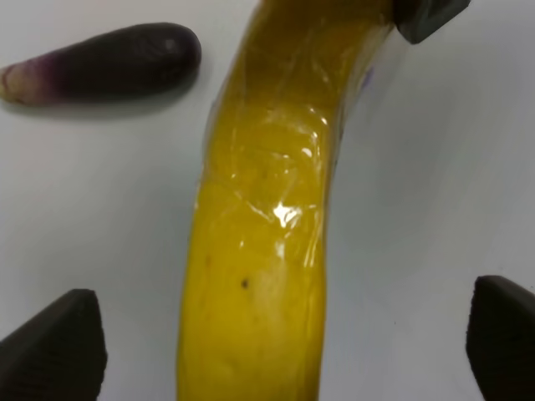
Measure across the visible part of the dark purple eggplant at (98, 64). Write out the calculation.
Real span ≈ 4.0 cm
Opposite edges: (93, 37), (106, 102)
Span in pixels = √((106 - 93)² + (102 - 37)²) = 66 px
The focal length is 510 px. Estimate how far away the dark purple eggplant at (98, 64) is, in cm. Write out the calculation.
Distance from the camera = focal length × real span / span in pixels = 510 × 4.0 / 66 = 30.9 cm
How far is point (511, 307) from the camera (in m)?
0.10
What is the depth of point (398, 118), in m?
0.32
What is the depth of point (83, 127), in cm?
35.9
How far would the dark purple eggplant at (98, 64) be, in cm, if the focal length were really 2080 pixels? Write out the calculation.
Distance from the camera = focal length × real span / span in pixels = 2080 × 4.0 / 66 = 126.1 cm
